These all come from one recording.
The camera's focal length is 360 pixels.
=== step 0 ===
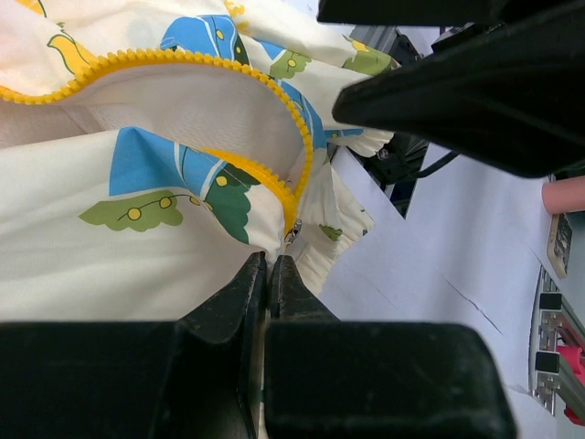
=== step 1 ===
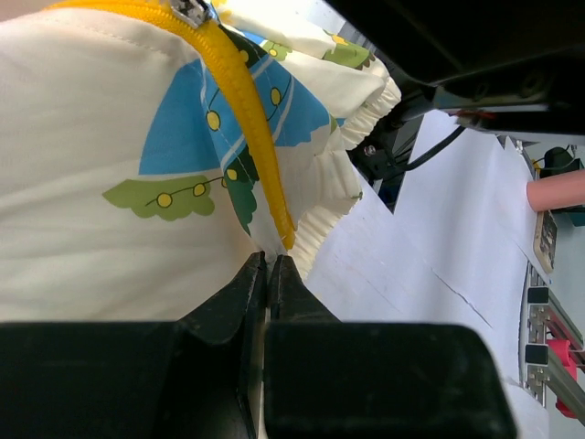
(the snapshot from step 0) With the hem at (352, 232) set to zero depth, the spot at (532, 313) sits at 32.2 centimeters.
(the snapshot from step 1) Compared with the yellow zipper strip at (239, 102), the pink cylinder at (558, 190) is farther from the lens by 57.4 centimeters.
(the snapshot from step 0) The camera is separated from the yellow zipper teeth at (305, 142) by 15.5 centimeters.
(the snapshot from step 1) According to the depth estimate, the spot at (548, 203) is 71.3 centimeters from the camera.
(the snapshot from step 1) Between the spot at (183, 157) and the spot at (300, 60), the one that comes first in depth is the spot at (183, 157).
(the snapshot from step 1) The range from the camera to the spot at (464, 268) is 50.3 centimeters.
